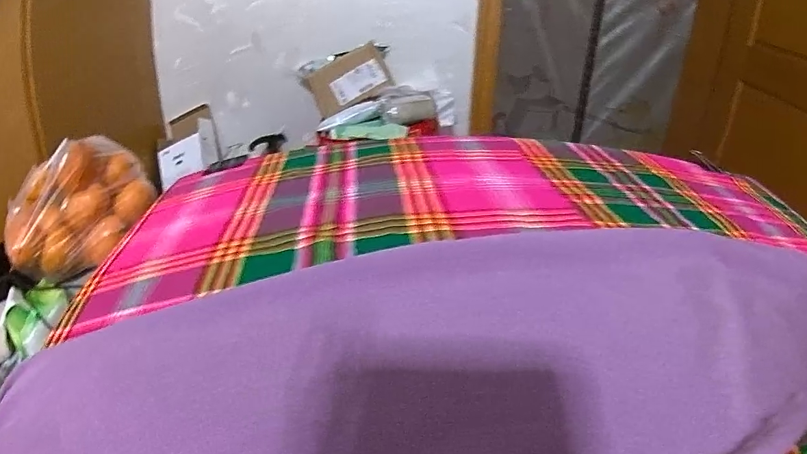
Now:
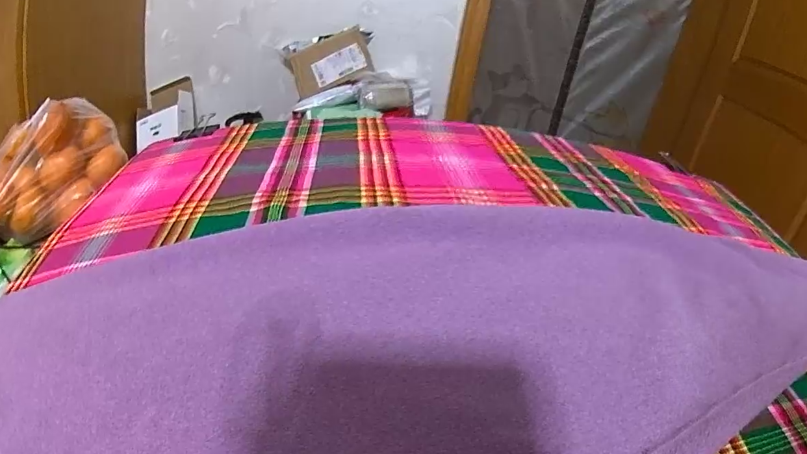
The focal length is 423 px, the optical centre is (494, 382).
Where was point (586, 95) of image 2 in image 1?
[607, 91]
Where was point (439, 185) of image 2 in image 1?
[485, 209]
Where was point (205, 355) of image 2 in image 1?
[276, 411]
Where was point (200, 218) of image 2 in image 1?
[245, 257]
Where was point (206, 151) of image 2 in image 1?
[239, 184]
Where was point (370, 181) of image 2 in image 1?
[415, 208]
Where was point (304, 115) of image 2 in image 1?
[328, 134]
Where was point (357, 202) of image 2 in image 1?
[406, 233]
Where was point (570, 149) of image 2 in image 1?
[605, 157]
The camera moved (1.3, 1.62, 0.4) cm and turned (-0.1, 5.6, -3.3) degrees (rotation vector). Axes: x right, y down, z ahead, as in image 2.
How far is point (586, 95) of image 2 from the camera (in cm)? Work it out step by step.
In image 1: (607, 91)
Lens distortion: too large to triangulate
Depth by eye: about 132.2 cm
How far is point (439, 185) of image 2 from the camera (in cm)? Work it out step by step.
In image 1: (485, 209)
Lens distortion: too large to triangulate
Depth by eye: about 28.4 cm
